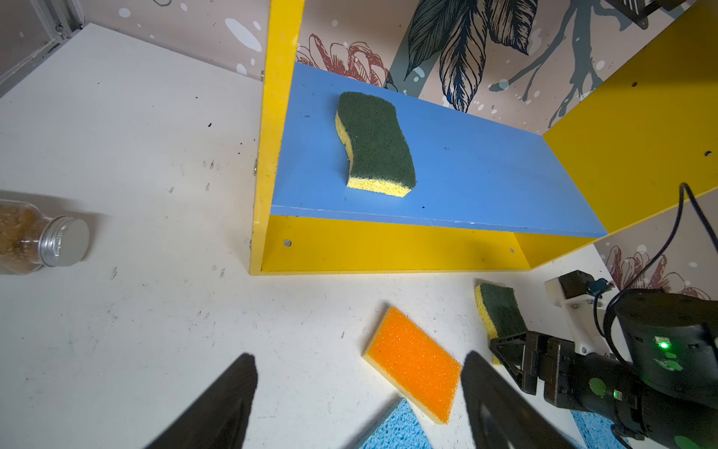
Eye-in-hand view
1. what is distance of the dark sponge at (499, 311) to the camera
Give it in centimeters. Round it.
39 cm
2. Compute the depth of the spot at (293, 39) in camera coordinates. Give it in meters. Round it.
0.10 m
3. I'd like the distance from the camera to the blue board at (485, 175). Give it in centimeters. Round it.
34 cm
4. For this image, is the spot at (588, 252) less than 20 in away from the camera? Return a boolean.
false
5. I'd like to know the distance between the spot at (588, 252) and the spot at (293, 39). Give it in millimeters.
796 mm
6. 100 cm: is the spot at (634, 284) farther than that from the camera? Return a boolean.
false
